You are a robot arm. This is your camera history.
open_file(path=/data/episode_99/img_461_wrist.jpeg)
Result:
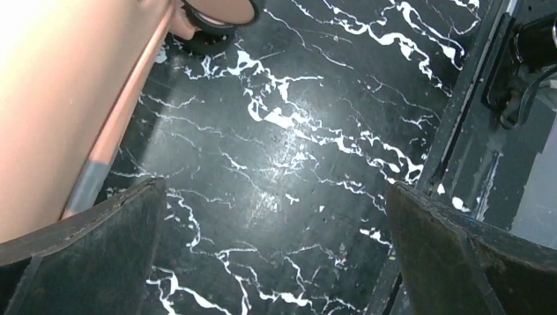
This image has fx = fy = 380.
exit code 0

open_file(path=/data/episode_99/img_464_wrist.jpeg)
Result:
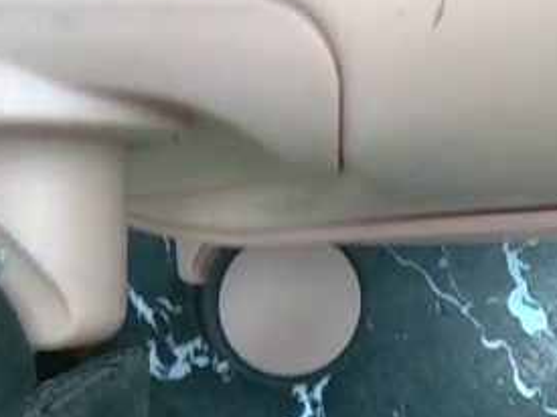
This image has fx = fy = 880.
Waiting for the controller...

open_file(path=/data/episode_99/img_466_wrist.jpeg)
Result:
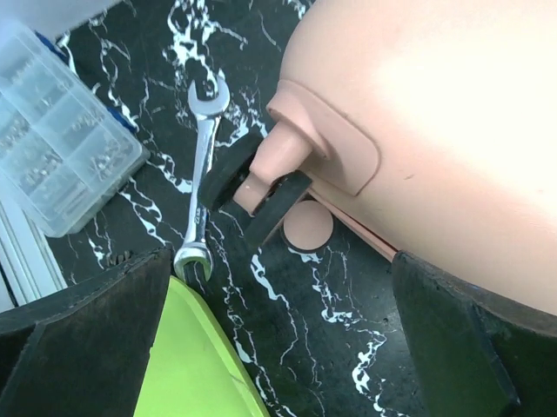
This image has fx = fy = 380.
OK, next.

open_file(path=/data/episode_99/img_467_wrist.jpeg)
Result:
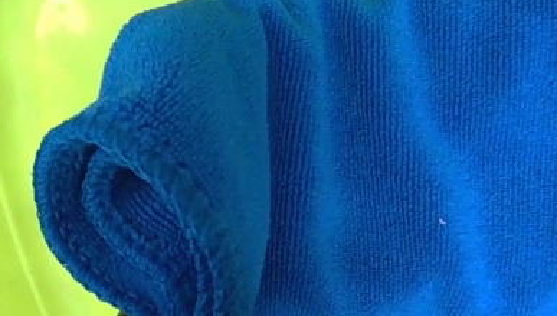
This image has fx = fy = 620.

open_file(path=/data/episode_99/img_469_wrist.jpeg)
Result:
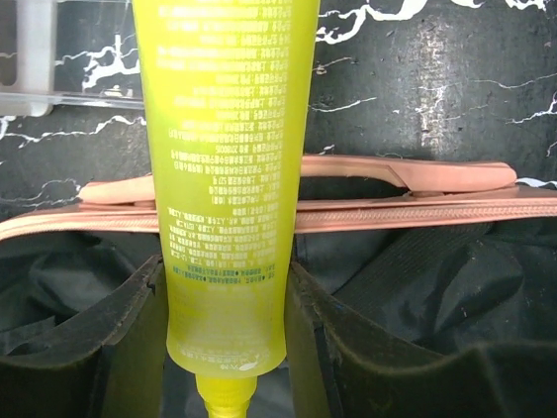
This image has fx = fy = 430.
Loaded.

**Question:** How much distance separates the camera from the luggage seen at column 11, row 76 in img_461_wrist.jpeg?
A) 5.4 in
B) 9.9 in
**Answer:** A

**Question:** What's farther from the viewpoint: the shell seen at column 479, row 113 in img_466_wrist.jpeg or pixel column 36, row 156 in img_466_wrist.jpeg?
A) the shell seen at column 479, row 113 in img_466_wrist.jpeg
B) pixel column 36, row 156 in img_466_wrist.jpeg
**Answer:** B

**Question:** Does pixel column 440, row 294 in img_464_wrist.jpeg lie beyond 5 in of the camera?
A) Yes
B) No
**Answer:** A

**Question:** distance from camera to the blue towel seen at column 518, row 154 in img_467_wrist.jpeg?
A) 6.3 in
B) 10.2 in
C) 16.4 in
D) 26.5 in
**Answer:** A

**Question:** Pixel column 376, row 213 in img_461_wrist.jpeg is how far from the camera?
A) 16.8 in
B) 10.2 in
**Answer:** A

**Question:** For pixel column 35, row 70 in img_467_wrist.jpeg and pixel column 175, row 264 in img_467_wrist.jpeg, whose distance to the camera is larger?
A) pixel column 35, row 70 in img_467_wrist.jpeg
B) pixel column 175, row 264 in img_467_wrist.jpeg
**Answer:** A

